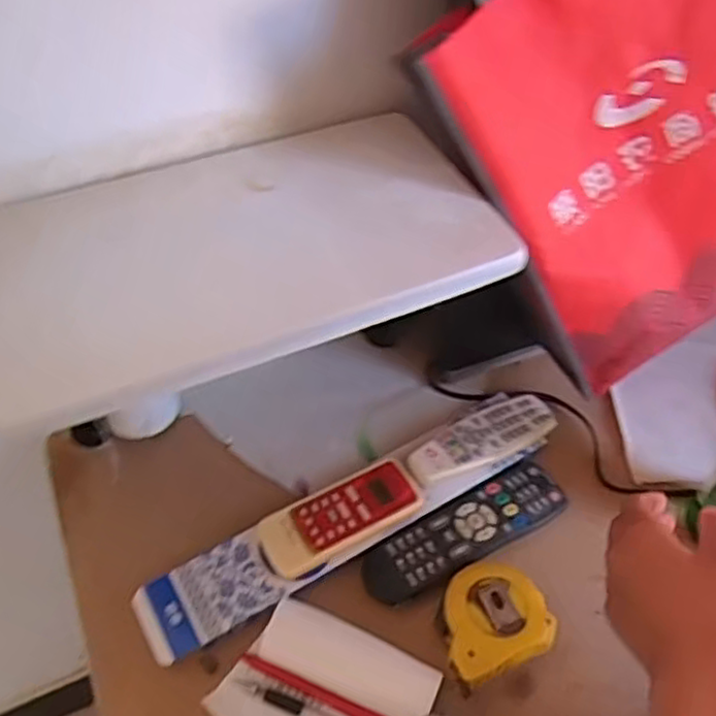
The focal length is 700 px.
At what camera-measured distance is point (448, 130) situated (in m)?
0.498

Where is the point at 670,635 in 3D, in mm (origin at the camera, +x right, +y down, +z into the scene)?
(174, 154, 391)

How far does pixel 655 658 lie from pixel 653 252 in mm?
307

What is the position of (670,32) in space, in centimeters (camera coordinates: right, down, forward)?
(21.6, -22.5, 48.6)

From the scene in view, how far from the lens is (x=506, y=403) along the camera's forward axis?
648 mm

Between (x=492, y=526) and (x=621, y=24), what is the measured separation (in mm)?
389

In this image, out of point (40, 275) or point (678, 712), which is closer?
point (678, 712)

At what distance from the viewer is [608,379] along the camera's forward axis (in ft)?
2.041

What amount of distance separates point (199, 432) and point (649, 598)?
0.411m

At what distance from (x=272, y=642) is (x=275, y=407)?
22.1 cm

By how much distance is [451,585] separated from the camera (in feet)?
1.758

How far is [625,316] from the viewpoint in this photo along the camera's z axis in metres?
0.576

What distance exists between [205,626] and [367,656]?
0.404 feet

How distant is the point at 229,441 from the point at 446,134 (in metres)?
0.334

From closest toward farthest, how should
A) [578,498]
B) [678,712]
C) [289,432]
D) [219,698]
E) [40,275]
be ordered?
[678,712] → [40,275] → [219,698] → [578,498] → [289,432]

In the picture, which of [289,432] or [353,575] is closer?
[353,575]

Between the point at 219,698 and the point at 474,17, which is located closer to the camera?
the point at 474,17

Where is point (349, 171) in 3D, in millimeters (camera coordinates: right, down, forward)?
(-7, -142, 536)

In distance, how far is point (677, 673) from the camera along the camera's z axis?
37.8 centimetres

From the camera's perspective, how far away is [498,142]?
1.622 feet

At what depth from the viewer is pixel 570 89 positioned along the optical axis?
50.0cm

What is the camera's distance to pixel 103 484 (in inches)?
25.45

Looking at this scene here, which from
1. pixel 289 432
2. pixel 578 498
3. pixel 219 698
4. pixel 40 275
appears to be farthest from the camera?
pixel 289 432
